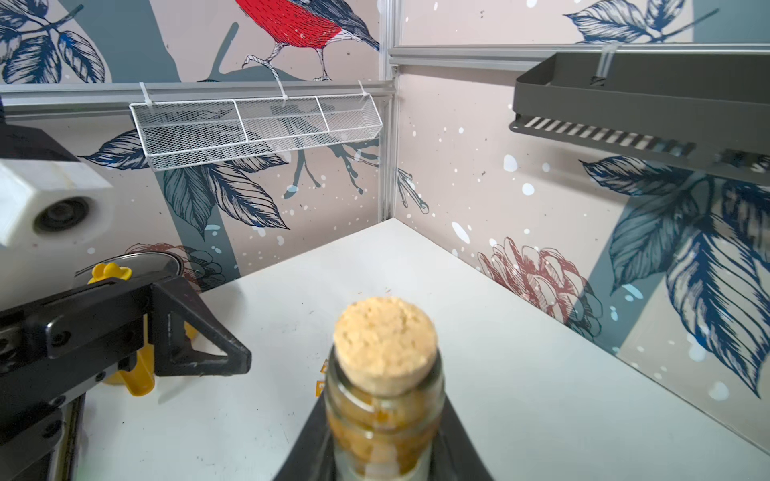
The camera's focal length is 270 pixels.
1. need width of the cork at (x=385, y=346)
22 millimeters
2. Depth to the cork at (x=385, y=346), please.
59 millimeters
